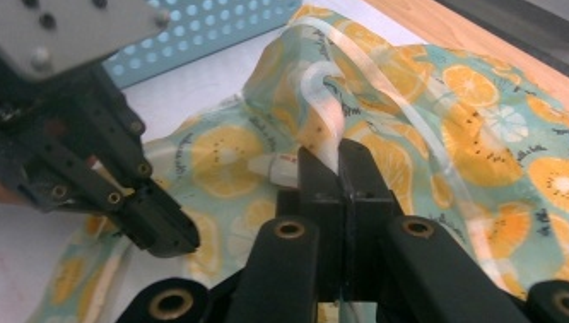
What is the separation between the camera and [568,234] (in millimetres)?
241

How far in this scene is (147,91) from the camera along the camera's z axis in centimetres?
33.8

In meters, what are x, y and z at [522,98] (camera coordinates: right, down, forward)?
(0.207, -0.055, 0.312)

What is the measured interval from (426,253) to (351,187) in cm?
2.4

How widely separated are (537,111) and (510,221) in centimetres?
11.6

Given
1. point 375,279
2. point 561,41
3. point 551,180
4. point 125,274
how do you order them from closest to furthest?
point 375,279
point 125,274
point 551,180
point 561,41

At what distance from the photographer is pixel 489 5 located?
1559 mm

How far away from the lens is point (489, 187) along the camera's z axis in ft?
0.82

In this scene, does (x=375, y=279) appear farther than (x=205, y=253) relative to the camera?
No

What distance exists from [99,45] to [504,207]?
25.8 cm

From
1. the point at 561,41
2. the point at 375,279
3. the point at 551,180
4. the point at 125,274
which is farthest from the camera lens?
the point at 561,41

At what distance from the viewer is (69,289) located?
0.757ft

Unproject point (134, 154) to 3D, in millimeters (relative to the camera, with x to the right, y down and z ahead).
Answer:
(-74, -4, 185)

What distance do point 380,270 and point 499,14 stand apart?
1816mm

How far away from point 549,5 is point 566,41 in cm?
15.7

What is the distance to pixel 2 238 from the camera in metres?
0.25

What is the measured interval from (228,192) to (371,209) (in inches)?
7.42

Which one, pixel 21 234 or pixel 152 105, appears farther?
pixel 152 105

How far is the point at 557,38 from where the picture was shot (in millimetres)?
1420

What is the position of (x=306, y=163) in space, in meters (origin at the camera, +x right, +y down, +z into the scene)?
(0.006, 0.000, 0.098)

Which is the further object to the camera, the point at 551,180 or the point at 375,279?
the point at 551,180

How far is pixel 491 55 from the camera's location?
0.39m

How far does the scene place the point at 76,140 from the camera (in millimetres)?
181
